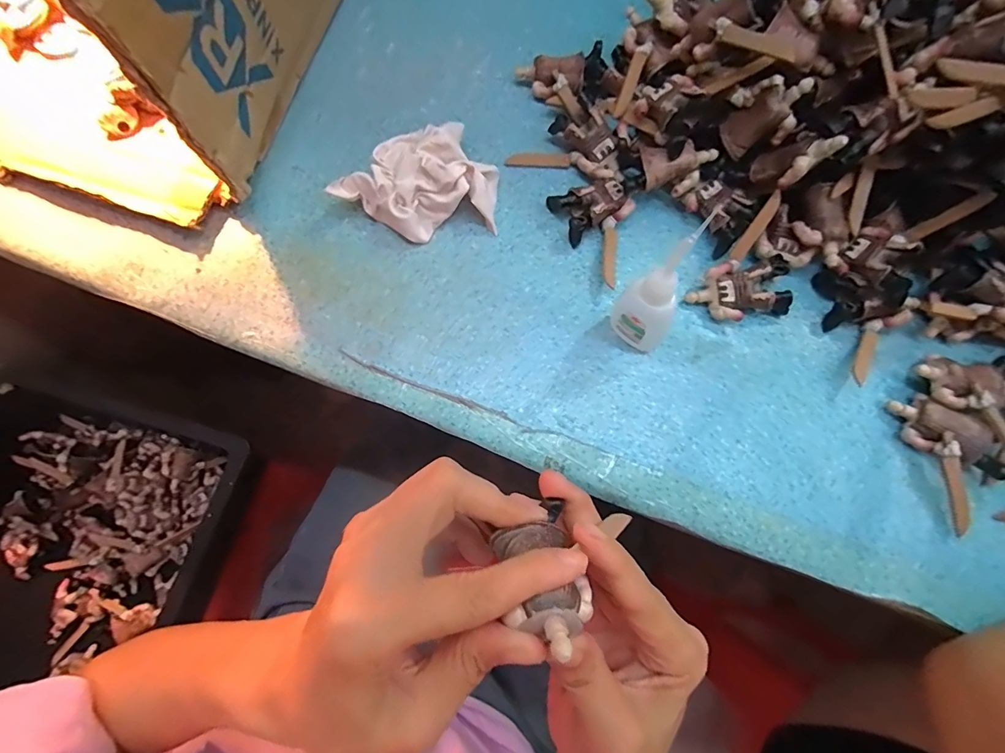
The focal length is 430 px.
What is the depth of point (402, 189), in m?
0.266
